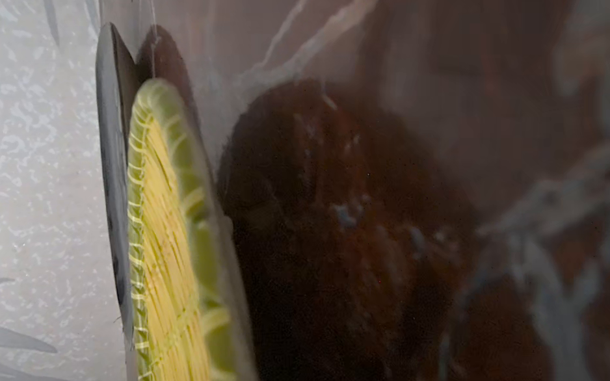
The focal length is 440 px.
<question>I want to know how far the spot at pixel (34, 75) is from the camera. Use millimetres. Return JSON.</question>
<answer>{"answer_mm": 446}</answer>
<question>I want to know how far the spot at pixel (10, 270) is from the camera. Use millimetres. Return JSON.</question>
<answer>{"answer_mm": 493}</answer>
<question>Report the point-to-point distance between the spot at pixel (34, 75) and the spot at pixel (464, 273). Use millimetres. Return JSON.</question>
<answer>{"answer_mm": 509}</answer>
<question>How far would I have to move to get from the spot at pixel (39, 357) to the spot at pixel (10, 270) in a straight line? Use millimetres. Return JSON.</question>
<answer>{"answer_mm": 129}</answer>
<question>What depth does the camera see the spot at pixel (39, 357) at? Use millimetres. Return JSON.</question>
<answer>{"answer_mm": 543}</answer>
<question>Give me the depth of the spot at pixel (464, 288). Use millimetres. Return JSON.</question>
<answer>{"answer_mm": 63}</answer>
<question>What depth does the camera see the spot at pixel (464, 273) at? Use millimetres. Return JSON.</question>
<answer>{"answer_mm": 63}</answer>
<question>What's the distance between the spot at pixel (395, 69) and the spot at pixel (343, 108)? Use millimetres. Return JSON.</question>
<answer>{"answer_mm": 14}</answer>
